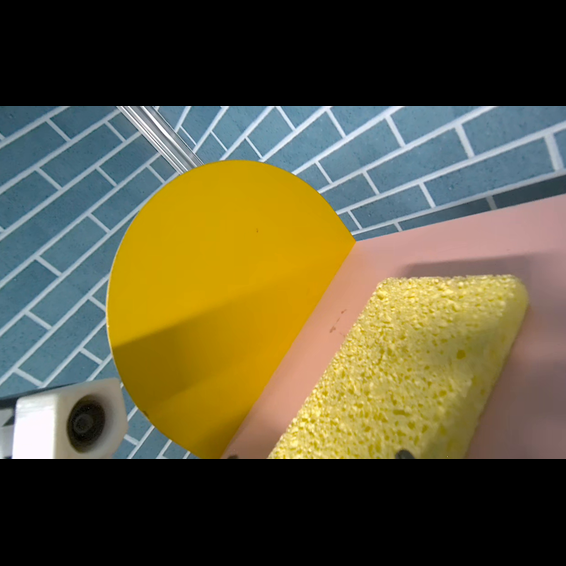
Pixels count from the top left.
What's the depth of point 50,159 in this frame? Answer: approx. 50.8 centimeters
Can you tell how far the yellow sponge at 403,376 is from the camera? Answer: approx. 12.3 centimeters
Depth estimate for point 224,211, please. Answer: approx. 21.6 centimeters
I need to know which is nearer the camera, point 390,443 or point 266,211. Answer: point 390,443
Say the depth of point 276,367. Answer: approx. 22.9 centimeters
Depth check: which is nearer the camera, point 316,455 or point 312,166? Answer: point 316,455
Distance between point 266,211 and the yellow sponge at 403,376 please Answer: approx. 15.2 centimeters
